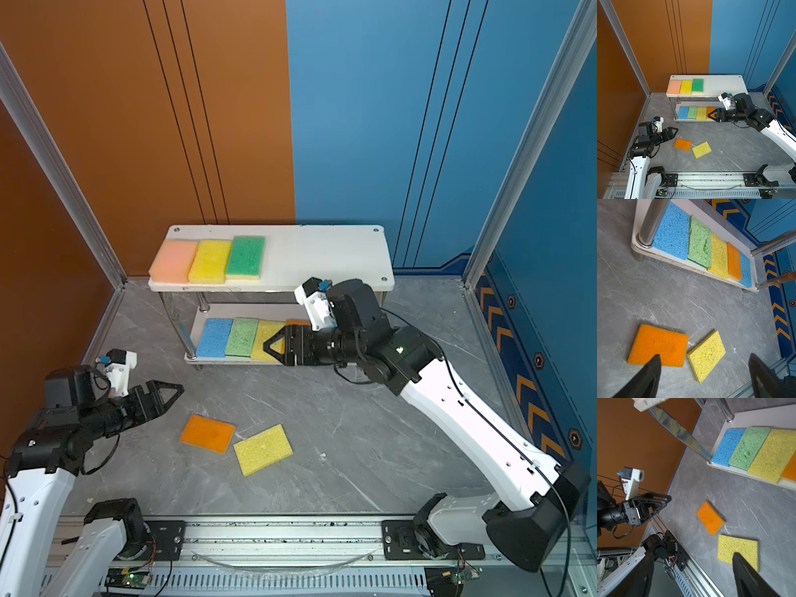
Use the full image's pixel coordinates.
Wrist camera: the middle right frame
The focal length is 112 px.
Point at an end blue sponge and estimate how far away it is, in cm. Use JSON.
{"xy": [746, 271], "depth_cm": 43.3}
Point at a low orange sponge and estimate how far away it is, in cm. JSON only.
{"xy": [734, 261], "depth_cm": 38.0}
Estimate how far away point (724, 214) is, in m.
0.599
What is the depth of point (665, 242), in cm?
22.6
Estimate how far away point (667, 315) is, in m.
0.281
